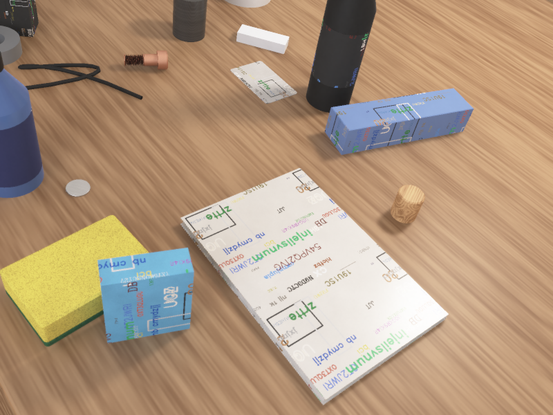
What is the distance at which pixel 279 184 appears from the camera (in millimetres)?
651

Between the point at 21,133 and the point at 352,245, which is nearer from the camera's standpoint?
the point at 21,133

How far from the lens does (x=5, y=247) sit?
1.808ft

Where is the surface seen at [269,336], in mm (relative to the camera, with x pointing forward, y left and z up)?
(527, 6, -116)

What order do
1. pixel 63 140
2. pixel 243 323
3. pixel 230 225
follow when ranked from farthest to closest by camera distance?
pixel 63 140
pixel 230 225
pixel 243 323

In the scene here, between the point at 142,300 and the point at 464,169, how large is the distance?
1.485 ft

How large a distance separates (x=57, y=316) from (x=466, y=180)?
49.5 centimetres

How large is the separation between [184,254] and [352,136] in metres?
0.308

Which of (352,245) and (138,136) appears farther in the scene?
(138,136)

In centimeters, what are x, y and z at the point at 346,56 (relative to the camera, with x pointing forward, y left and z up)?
(71.3, -8.6, 18.5)

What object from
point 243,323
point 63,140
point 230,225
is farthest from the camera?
point 63,140

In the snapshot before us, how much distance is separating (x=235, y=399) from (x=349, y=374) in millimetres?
100

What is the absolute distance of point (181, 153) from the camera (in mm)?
678

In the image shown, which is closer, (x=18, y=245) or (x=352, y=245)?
(x=18, y=245)

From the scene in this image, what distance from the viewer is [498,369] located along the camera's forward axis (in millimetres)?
540

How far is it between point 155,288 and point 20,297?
0.118m

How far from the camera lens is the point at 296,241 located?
59.6cm

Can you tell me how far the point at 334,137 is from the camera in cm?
72.4

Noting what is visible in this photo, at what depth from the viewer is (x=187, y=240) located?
1.936 feet

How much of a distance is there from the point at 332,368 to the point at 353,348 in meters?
0.029

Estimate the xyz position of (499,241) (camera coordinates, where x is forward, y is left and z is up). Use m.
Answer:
(0.655, -0.250, -0.038)

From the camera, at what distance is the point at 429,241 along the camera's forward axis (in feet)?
2.099

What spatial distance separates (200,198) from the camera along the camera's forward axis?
63.3 cm
